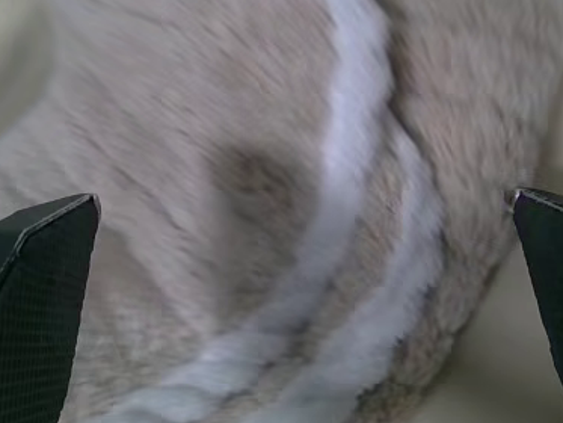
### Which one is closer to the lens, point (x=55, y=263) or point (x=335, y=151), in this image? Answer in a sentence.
Point (x=55, y=263) and point (x=335, y=151) differ in depth, and the closer of them is point (x=55, y=263).

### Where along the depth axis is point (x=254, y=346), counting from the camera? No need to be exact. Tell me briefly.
The depth of point (x=254, y=346) is 11cm.

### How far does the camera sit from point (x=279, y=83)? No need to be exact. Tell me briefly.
The distance from the camera to point (x=279, y=83) is 12cm.

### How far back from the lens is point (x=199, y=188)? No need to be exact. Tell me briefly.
Judging by eye, point (x=199, y=188) is 13cm from the camera.

